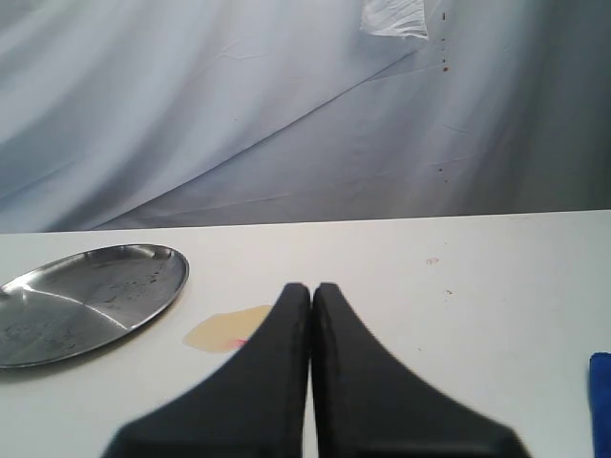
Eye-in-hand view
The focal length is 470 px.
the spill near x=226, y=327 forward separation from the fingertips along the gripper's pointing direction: 0.342m
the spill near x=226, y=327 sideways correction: left: 0.083m
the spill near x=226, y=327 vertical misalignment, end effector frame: down: 0.229m
